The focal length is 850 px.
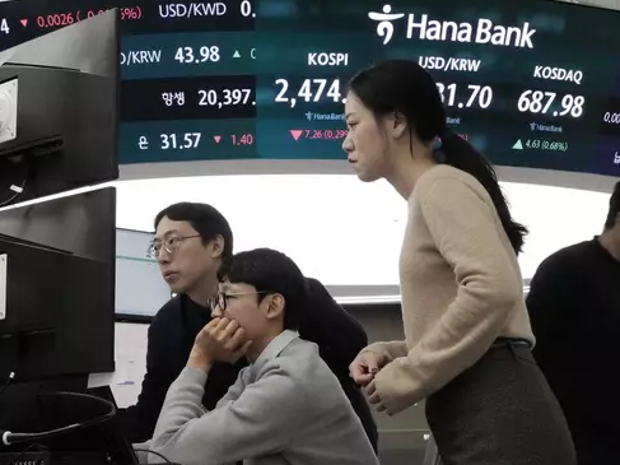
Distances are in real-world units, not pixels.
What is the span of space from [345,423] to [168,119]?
1.82m

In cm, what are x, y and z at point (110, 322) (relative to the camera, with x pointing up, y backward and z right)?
(-13, -122, -29)

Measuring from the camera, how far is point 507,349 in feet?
3.82

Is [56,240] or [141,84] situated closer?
[56,240]

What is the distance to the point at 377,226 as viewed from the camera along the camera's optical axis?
4307mm

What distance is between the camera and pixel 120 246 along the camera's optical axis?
9.23ft

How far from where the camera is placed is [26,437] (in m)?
1.29

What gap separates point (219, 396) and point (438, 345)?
35.3 inches

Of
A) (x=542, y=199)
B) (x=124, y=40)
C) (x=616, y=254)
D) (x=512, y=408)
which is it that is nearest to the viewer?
(x=512, y=408)

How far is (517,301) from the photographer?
114cm

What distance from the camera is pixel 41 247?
129 centimetres

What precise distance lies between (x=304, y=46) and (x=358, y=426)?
1.88m

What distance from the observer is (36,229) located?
132 centimetres

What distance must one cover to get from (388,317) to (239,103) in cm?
171

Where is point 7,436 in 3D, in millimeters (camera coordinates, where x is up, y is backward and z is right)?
(-312, -1292, -465)

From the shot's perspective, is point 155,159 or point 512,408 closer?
point 512,408

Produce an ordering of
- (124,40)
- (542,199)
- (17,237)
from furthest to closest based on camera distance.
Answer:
(542,199) → (124,40) → (17,237)

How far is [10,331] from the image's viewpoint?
4.23ft

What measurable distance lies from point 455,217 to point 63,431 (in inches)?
25.5

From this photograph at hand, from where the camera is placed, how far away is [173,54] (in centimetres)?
314

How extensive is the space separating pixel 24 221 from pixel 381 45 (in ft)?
6.97

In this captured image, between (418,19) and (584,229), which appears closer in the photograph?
(418,19)

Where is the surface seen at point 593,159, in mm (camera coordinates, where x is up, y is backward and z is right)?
(290, -3428, 1134)
